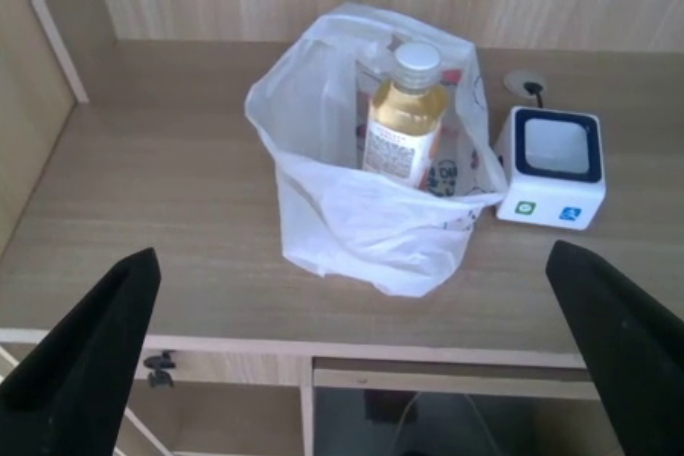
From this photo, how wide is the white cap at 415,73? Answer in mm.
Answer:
I'd say 34 mm.
